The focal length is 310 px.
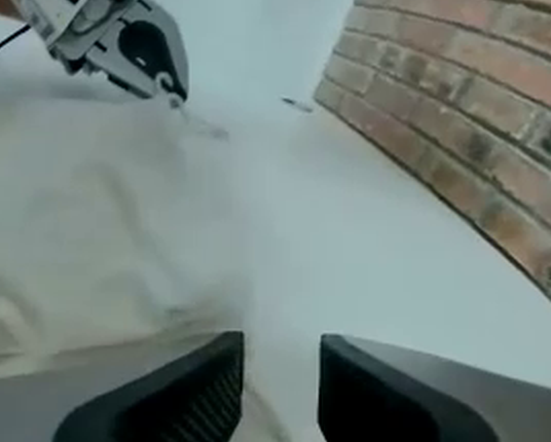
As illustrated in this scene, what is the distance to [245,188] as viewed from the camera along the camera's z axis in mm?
277

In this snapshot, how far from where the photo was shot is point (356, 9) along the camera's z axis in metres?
0.566

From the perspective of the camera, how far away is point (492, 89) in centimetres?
34.1

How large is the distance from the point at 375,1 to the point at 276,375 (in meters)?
0.670

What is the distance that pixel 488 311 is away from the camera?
0.778ft

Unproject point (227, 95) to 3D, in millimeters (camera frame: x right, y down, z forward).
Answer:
(-87, -221, 517)

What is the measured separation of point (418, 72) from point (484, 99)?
5.18 inches

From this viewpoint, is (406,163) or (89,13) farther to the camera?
(406,163)

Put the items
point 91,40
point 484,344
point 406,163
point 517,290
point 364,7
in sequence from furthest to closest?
point 364,7 > point 406,163 > point 517,290 > point 91,40 > point 484,344

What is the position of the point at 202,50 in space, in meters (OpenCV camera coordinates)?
(-0.155, -0.354, 0.581)

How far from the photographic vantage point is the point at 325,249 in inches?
9.52

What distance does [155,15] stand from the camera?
262 mm

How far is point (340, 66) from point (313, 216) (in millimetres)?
483

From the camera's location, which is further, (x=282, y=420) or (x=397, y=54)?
(x=397, y=54)

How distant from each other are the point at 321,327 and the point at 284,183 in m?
0.166

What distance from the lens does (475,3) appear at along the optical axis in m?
0.344

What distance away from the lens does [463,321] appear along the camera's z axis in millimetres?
218

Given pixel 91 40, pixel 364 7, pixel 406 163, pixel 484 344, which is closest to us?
pixel 484 344

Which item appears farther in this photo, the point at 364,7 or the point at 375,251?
the point at 364,7

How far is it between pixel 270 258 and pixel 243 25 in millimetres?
559

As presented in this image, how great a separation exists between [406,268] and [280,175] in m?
0.154

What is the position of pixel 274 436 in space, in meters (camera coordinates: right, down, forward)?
(-0.001, 0.091, 0.119)

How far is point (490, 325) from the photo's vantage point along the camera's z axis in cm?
22.3
